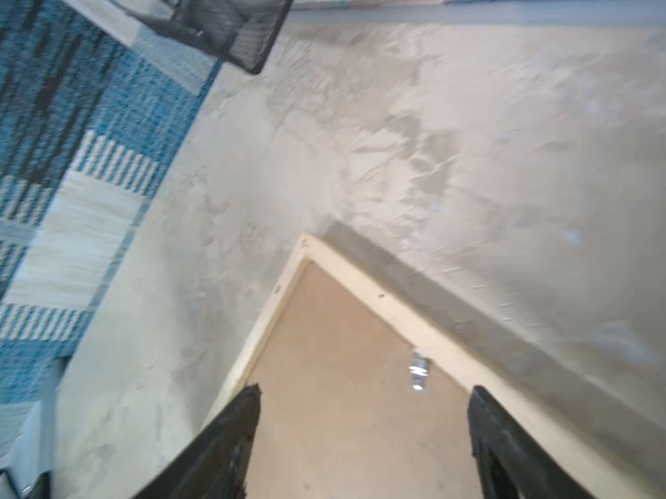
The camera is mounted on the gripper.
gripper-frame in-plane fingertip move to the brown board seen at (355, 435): 0.003 m to the left, 0.091 m down.
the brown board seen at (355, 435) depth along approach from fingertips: 0.046 m.
